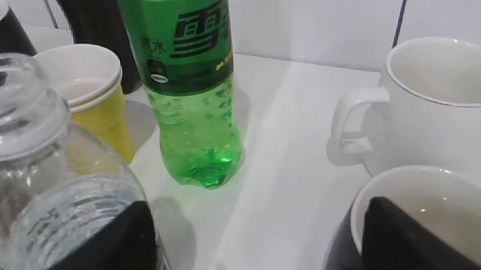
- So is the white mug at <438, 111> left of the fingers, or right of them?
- Right
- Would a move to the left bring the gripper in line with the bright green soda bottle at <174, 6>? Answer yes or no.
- Yes
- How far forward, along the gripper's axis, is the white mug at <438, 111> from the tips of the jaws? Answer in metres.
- 0.12 metres
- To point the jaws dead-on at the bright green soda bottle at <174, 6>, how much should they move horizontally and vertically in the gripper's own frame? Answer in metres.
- Left: 0.04 metres; up: 0.05 metres
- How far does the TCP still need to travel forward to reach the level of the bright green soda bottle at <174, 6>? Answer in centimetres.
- 11 centimetres
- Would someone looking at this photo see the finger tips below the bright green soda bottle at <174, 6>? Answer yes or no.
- Yes
